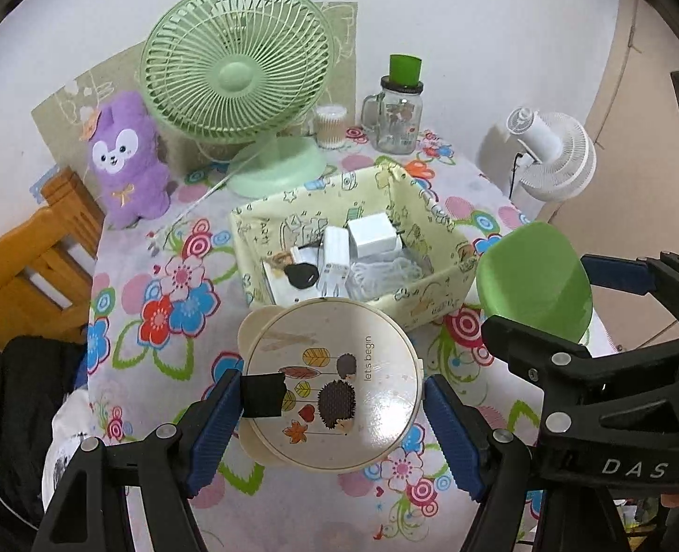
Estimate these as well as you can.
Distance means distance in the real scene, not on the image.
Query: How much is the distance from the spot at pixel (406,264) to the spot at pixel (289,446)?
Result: Approximately 25.4 centimetres.
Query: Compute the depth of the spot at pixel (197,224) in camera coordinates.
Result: Roughly 39.6 centimetres.
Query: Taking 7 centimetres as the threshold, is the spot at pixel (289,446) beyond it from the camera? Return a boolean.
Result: true
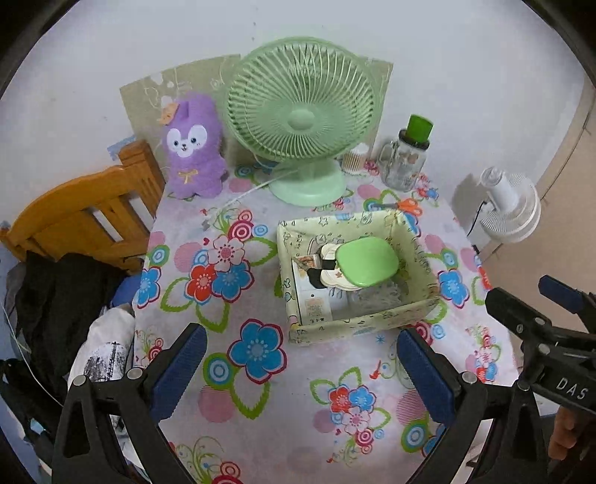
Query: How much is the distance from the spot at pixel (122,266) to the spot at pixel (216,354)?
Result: Approximately 71.2 centimetres.
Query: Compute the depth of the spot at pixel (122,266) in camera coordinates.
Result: Roughly 70.1 centimetres.
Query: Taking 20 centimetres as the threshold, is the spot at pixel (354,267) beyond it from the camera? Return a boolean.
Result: true
